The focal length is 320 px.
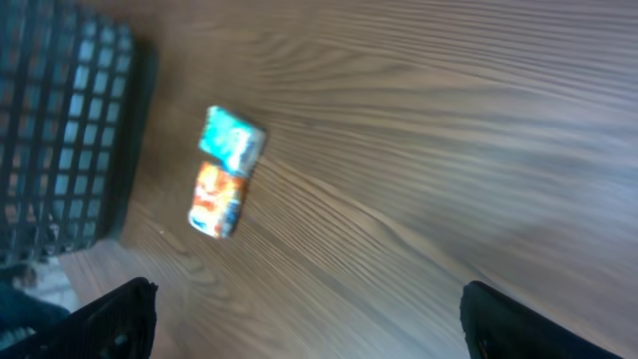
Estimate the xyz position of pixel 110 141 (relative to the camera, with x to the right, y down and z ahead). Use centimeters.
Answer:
(-29.8, -5.3, 46.4)

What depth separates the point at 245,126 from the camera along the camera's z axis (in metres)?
0.330

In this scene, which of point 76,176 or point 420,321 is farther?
point 76,176

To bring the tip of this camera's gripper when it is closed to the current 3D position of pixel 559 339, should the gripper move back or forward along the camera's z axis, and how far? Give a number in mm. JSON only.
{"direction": "back", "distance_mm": 33}

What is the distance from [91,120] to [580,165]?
0.527m

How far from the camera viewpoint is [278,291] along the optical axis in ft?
1.056

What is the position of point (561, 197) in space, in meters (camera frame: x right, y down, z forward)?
(0.151, 0.012, 0.197)

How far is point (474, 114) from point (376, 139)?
0.076 m

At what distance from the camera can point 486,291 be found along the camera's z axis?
3.30 inches

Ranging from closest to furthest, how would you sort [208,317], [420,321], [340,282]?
[420,321], [340,282], [208,317]

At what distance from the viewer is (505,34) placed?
0.221 metres

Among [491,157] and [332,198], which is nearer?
[491,157]

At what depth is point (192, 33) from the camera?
44.3 cm

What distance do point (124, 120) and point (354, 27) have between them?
0.368 metres

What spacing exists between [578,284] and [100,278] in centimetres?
65.9

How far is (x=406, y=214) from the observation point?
9.96 inches

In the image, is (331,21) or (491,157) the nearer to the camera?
(491,157)

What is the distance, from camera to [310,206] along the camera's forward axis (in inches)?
12.05

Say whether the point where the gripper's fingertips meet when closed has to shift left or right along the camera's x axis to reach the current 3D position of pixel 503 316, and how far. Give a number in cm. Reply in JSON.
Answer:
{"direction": "right", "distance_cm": 4.4}

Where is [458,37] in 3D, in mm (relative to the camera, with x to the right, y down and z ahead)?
(106, -105, 240)

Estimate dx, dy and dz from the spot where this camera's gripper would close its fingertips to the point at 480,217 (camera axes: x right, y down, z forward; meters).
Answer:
(0.114, -0.007, 0.127)

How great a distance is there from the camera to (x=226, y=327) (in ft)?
1.188

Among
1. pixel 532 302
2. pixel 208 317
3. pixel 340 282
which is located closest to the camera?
pixel 532 302

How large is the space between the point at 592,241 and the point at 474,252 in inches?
2.56

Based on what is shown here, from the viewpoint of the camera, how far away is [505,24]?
22.2 centimetres

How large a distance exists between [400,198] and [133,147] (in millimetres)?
429

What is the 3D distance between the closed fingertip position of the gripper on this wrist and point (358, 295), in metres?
0.191
